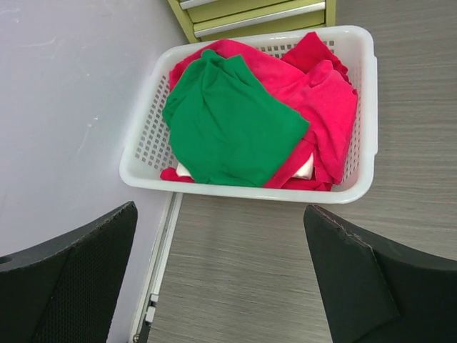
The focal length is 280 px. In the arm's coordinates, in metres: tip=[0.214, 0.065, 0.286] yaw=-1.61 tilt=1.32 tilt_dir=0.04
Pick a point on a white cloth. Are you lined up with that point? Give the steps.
White cloth: at (305, 171)
Spot straight below the gripper: (287, 265)
Offset right in the picture ≈ 0.041 m
Offset up in the picture ≈ 0.116 m
Picture right, in the arm's axes = (cos(yaw), sin(yaw)) = (cos(-1.61), sin(-1.61)) = (-0.039, -0.999)
Picture up, in the arm's axes = (-sin(yaw), cos(yaw)) = (0.999, -0.039)
Move = offset right · picture right + offset up · picture up = 0.041 · (-0.039, -0.999) + 0.116 · (0.999, -0.039) = (0.114, -0.045) m
New position = tip + move = (0.214, 0.065) + (0.114, -0.045) = (0.328, 0.020) m
Length of the move = √(0.114² + (-0.045)²) = 0.123 m
Lined up (within 0.02 m)? 0.123 ≥ 0.02, so no
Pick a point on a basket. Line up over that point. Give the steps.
Basket: at (148, 153)
Spot straight below the gripper: (287, 265)
Offset right in the picture ≈ -0.201 m
Offset up in the picture ≈ 0.176 m
Picture right, in the arm's axes = (cos(yaw), sin(yaw)) = (cos(-1.61), sin(-1.61)) = (-0.039, -0.999)
Picture up, in the arm's axes = (-sin(yaw), cos(yaw)) = (0.999, -0.039)
Move = offset right · picture right + offset up · picture up = -0.201 · (-0.039, -0.999) + 0.176 · (0.999, -0.039) = (0.184, 0.194) m
New position = tip + move = (0.214, 0.065) + (0.184, 0.194) = (0.398, 0.259) m
Length of the move = √(0.184² + 0.194²) = 0.267 m
Lined up already (within 0.02 m)? 0.267 ≥ 0.02, so no
